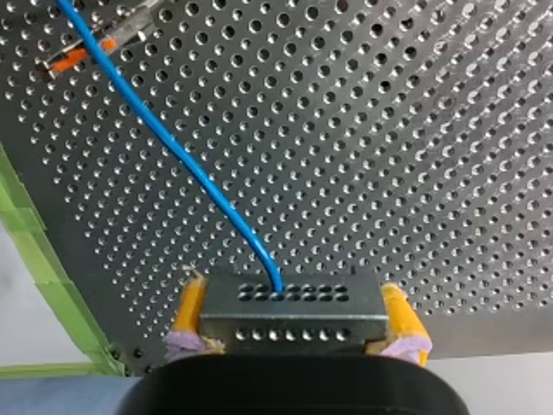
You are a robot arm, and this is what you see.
How far does the camera sit from the point at (242, 261)? (Unit: meters)
Answer: 0.490
How far does the camera sit from the point at (159, 118)? (Unit: meters)
Answer: 0.419
How far does the camera sit from the point at (403, 92)? (Unit: meters)
Answer: 0.377
How far does the camera sit from the point at (123, 158)? (Unit: meters)
Answer: 0.447
